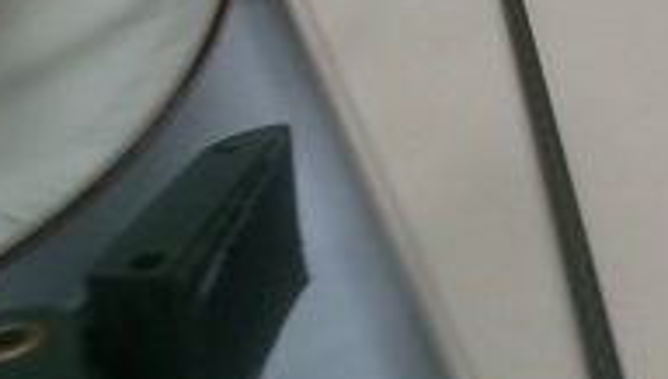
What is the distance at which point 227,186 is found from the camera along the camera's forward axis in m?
0.086

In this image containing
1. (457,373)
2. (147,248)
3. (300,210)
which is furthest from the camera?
(300,210)

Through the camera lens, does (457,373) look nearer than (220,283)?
No

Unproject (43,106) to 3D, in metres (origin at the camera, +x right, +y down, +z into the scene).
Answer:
(-0.056, -0.017, 0.159)

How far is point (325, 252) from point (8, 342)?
0.293ft

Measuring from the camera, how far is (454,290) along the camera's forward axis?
15.6 cm

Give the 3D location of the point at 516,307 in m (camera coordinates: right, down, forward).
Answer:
(0.038, 0.025, 0.156)

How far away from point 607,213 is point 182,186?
0.372 ft

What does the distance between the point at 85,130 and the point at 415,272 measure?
0.069 metres

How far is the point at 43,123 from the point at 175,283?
97 mm

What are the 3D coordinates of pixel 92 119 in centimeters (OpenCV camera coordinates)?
(-4.5, -1.4, 15.4)

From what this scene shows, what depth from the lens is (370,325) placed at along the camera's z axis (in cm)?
15.3

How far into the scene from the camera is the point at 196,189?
8.6 centimetres

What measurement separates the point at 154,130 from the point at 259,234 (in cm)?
5.1

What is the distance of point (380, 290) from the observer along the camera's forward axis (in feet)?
0.514

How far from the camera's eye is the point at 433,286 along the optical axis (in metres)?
0.156

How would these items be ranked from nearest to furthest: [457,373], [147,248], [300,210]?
[147,248], [457,373], [300,210]

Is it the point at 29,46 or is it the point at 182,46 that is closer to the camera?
the point at 182,46

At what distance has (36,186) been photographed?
145 mm

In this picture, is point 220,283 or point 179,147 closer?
point 220,283

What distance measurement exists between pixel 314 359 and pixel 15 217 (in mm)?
58

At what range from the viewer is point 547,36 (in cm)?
19.1

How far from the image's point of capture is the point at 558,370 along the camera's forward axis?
0.494 ft
